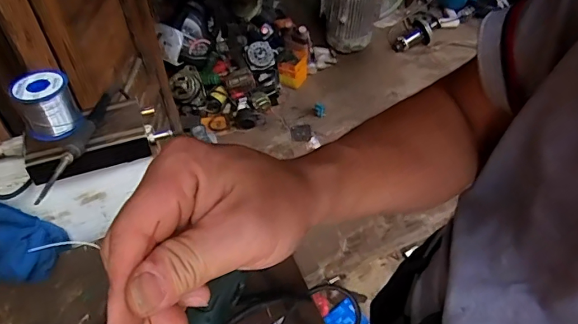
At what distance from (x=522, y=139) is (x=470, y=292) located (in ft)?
0.416

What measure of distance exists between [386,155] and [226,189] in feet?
0.470

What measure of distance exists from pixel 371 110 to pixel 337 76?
198 mm

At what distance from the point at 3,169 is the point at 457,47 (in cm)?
150.4

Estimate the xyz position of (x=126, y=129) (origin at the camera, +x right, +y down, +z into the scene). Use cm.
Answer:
(-20.4, -4.1, 55.3)

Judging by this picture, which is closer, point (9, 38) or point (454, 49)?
point (9, 38)

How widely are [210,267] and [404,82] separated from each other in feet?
4.925

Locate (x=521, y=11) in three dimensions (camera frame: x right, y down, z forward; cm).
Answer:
(16.0, -10.4, 31.2)

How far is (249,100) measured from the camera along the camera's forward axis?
1626 mm

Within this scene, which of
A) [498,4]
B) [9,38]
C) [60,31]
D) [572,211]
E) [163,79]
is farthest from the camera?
[498,4]

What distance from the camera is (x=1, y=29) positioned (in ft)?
2.242

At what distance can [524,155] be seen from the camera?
1.018 ft

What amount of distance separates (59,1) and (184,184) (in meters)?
0.732

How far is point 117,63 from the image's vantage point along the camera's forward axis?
1.042m

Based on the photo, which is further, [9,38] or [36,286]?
[9,38]

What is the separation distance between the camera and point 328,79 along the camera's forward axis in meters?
1.710

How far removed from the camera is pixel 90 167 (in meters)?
0.547

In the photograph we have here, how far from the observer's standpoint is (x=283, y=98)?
1.675m

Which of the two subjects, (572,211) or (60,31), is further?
(60,31)

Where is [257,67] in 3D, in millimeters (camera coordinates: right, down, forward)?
(-113, -339, 1603)

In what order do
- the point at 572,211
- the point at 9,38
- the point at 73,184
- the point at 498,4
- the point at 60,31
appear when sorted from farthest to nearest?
the point at 498,4
the point at 60,31
the point at 9,38
the point at 73,184
the point at 572,211

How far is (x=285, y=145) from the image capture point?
1.610 m

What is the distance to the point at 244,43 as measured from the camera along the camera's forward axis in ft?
5.097
